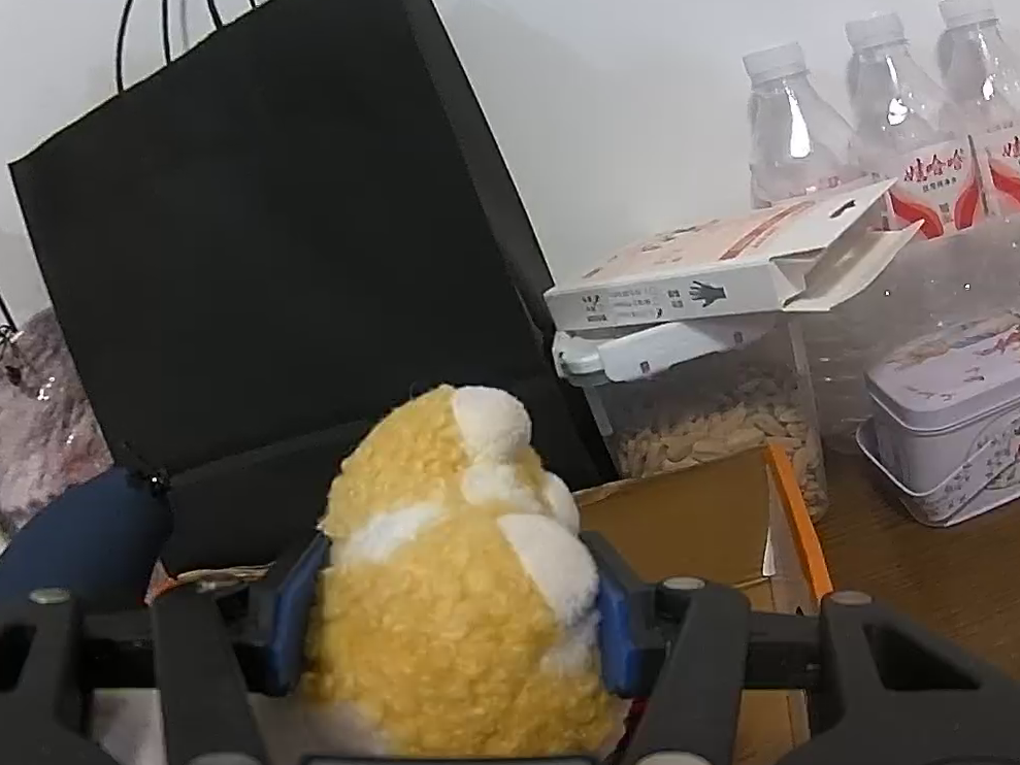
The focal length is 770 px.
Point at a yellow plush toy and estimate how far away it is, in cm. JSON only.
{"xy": [452, 635], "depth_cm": 9.6}
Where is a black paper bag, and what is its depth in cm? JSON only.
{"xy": [281, 240], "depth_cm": 34.8}
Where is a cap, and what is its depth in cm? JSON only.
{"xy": [974, 7], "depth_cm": 31.4}
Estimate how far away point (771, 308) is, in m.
0.279
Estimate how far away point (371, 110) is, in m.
0.314
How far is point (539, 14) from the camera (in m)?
0.399
